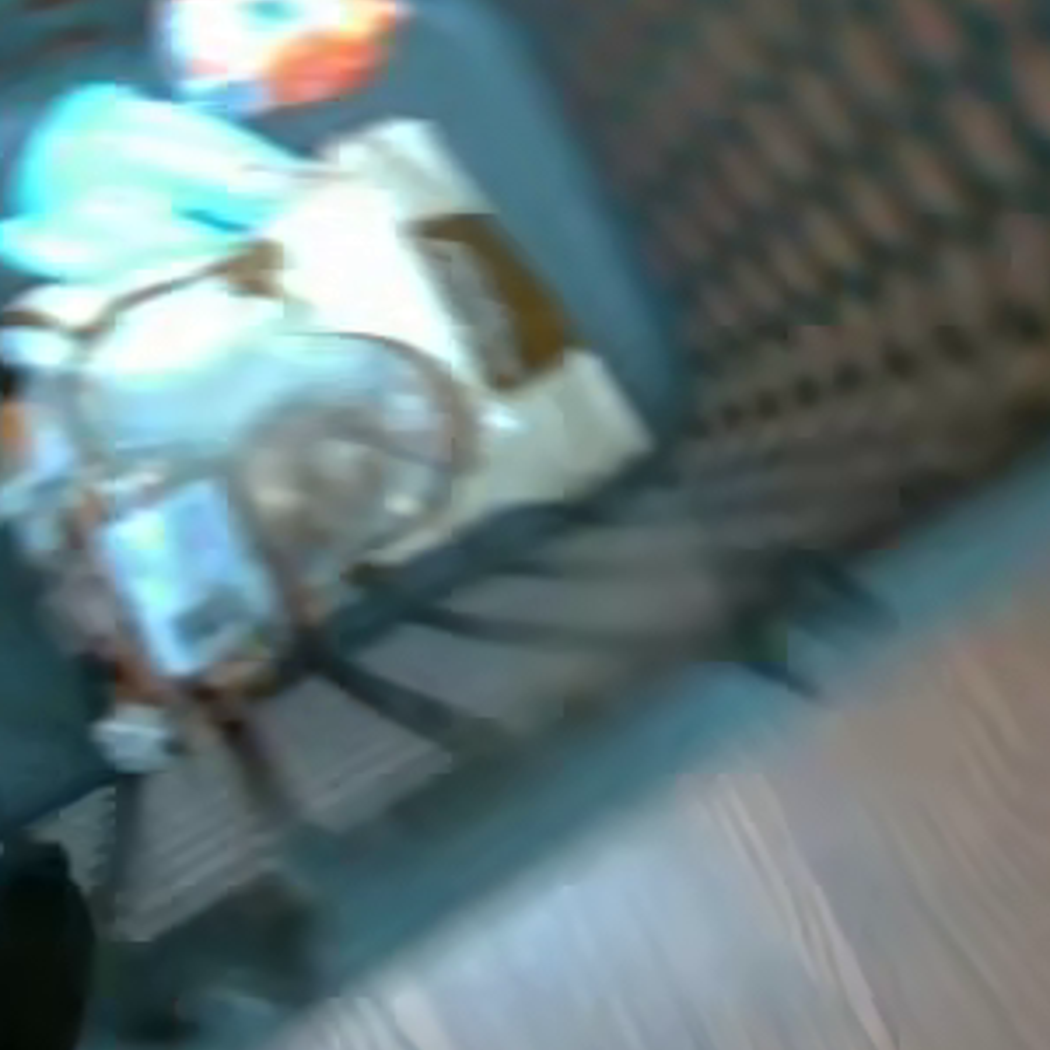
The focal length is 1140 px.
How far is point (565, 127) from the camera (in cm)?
44.6
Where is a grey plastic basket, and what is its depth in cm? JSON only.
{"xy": [901, 138], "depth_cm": 31.1}
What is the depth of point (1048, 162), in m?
0.28
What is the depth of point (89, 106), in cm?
39.1
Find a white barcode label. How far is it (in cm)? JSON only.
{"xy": [180, 547], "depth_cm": 37.2}
